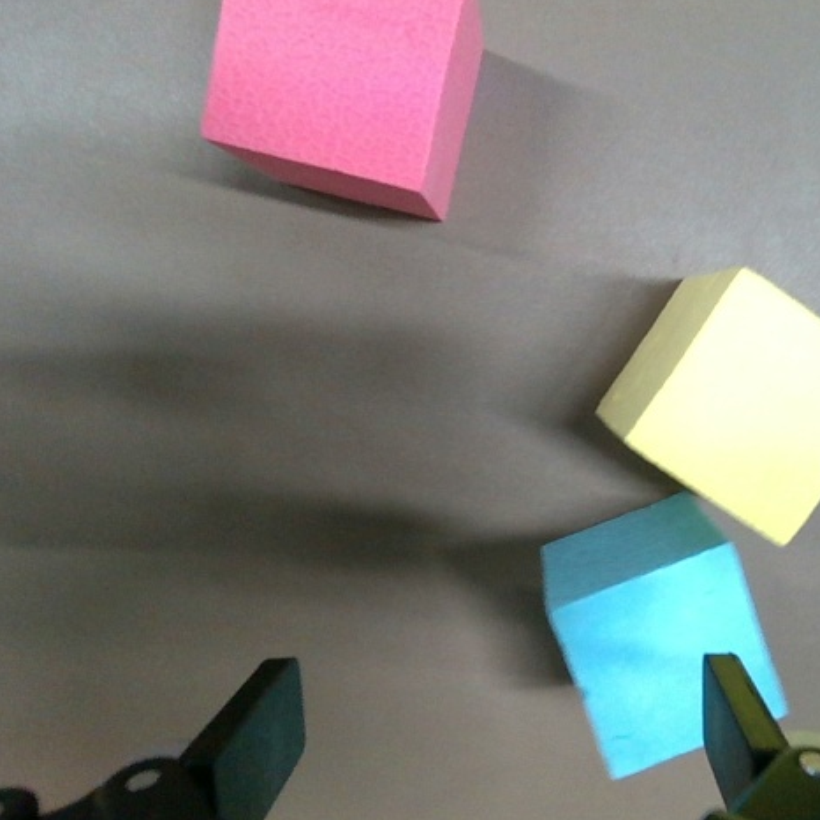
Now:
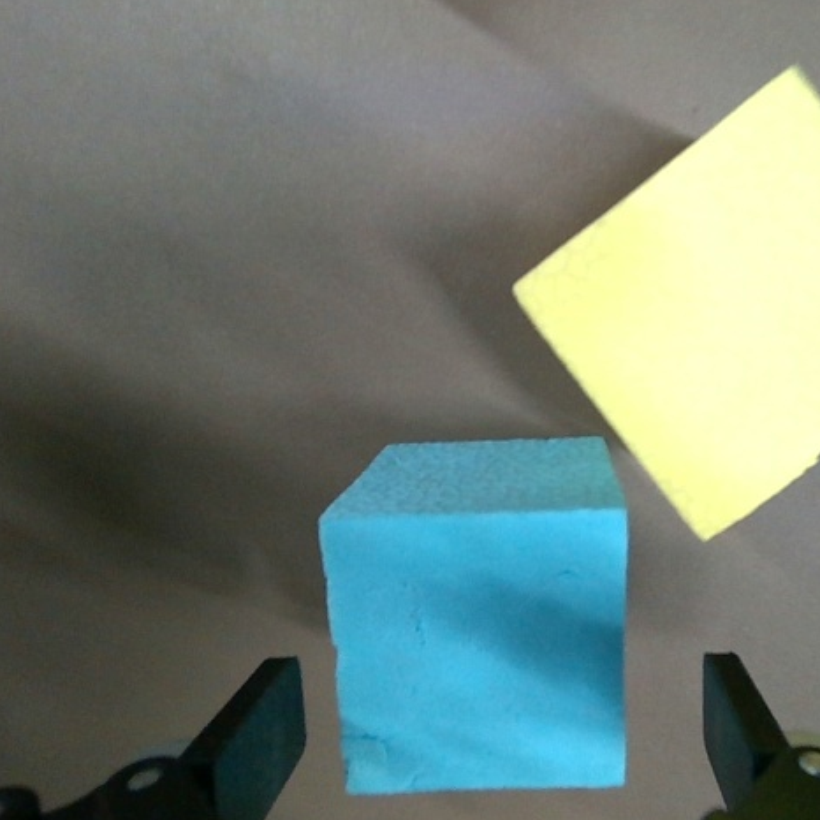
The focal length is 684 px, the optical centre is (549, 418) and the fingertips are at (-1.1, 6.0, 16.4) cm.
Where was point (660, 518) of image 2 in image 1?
[748, 541]
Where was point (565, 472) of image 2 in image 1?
[678, 528]
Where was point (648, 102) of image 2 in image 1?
[639, 267]
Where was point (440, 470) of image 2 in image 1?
[595, 553]
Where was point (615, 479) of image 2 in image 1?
[711, 524]
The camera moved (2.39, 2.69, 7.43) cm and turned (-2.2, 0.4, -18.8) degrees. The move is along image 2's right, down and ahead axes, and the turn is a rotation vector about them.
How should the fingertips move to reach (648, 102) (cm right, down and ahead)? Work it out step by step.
In image 1: (639, 267)
Lens distortion: small
Corrected for the turn = (639, 267) rotated by (2.2, -0.4, 18.8) degrees = (683, 277)
Parallax in y = 277 - 102 = 175 px
Pixels from centre = 277 - 418 = -141 px
Depth = (focal length * move down - pixels from centre * move ahead) / parallax = (684 * 2.69 - (-141) * 7.43) / 175 = (1839.96 - (-1047.63)) / 175 = 2887.59 / 175 = 16.5 cm
Right of the camera = (x - centre x) * depth / focal length = (648 - 549) * 16.5 / 684 = 2.4 cm
Down from the camera = (y - centre y) * depth / focal length = (102 - 418) * 16.5 / 684 = -7.6 cm
From the fingertips = (right, down, depth) - fingertips = (2.4, -7.6, 16.5) - (-1.1, 6.0, 16.4) = (3.5, -13.6, 0.1) cm
Between the fingers? no
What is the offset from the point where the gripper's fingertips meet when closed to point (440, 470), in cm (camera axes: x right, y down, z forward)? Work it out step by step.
In image 1: (595, 553)
Lens distortion: small
Corrected for the turn = (595, 553) rotated by (2.2, -0.4, 18.8) degrees = (549, 533)
Parallax in x = 549 - 440 = 109 px
Pixels from centre = 549 - 549 = 0 px
Depth = (focal length * move right - pixels from centre * move ahead) / parallax = (684 * 2.39 - 0 * 7.43) / 109 = (1634.76 - 0) / 109 = 1634.76 / 109 = 15.0 cm
Right of the camera = (x - centre x) * depth / focal length = (440 - 549) * 15.0 / 684 = -2.4 cm
Down from the camera = (y - centre y) * depth / focal length = (470 - 418) * 15.0 / 684 = 1.1 cm
From the fingertips = (right, down, depth) - fingertips = (-2.4, 1.1, 15.0) - (-1.1, 6.0, 16.4) = (-1.3, -4.9, -1.4) cm
Between the fingers? no
